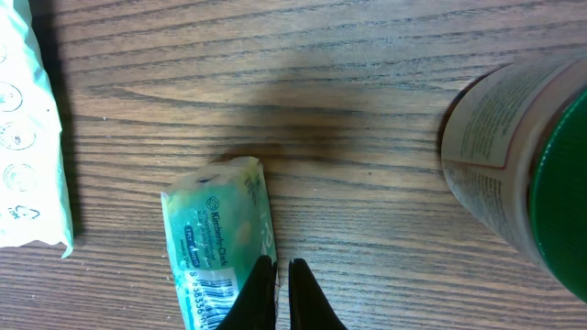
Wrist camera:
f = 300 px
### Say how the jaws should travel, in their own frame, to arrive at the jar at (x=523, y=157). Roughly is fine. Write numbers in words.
Six centimetres to the right, four centimetres up, one centimetre back

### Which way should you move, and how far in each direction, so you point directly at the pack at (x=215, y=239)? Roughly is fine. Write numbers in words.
Two centimetres to the left, one centimetre up

